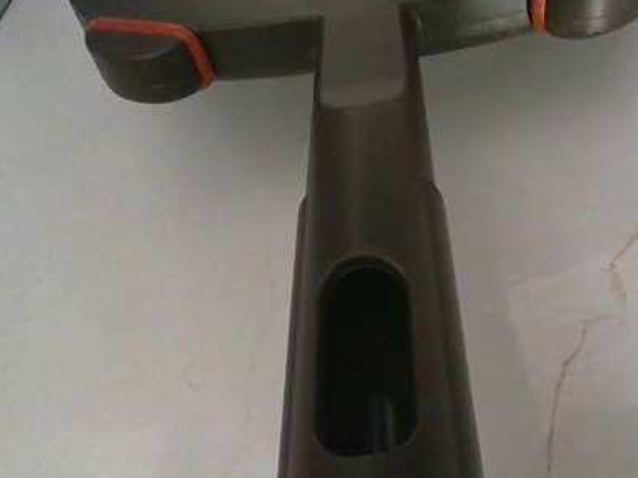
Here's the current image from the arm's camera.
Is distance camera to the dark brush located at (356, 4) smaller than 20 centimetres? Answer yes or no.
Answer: yes
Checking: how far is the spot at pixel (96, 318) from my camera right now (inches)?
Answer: about 7.7 inches
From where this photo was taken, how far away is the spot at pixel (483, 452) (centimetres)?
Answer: about 14.2 centimetres
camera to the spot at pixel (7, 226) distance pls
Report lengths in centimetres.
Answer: about 22.0 centimetres
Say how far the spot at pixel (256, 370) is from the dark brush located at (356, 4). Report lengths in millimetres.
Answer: about 92 millimetres
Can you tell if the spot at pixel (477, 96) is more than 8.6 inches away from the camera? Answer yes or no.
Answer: no
